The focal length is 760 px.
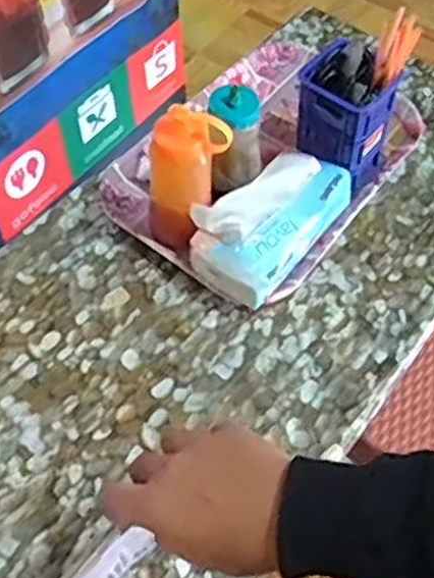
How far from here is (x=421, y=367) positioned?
119.9 cm

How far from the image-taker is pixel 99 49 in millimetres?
1539

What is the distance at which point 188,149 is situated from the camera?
31.65 inches

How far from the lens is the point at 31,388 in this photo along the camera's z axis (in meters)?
0.850

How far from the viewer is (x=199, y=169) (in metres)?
0.827

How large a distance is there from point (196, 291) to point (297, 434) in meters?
0.204

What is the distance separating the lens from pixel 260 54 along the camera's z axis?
1105 mm

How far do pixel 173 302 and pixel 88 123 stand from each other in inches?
33.89

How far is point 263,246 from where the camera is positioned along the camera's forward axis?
2.774 ft

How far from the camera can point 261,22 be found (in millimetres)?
2315

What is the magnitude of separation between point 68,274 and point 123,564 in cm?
32.3

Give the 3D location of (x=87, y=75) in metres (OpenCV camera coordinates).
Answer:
(-0.268, -0.440, 1.553)

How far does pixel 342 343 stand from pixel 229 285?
145 millimetres

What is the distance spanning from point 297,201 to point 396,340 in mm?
198

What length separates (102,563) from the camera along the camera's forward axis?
0.734 m

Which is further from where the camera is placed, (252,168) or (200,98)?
(200,98)

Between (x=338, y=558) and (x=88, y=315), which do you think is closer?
(x=338, y=558)

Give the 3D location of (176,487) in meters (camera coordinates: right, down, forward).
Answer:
(-0.024, 0.125, 0.522)

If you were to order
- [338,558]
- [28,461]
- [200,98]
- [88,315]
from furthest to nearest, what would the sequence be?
[200,98] → [88,315] → [28,461] → [338,558]

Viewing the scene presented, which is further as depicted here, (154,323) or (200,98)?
(200,98)

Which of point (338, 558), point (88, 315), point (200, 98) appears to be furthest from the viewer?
point (200, 98)

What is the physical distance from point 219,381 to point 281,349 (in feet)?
0.259

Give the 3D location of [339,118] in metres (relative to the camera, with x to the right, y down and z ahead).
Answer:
(0.145, -0.200, 0.870)
